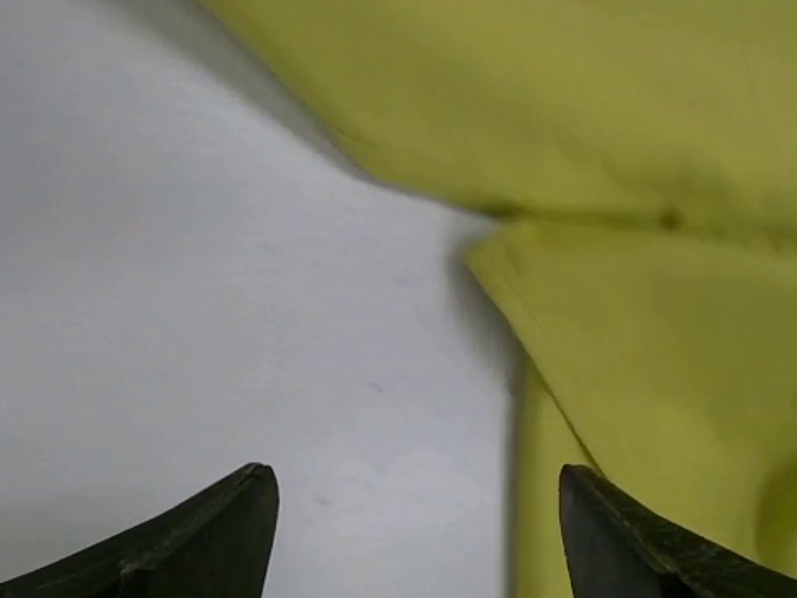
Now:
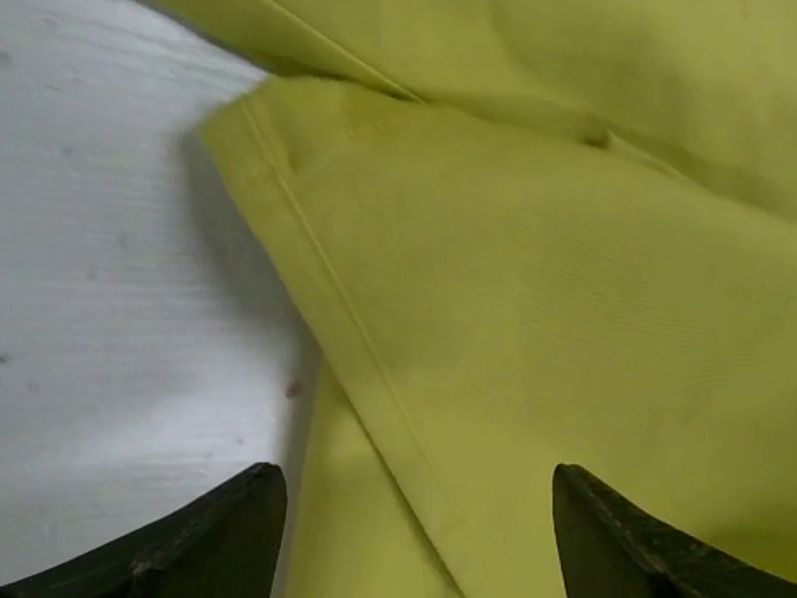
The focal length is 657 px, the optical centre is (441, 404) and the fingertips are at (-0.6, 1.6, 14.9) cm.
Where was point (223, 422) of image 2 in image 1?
[476, 416]
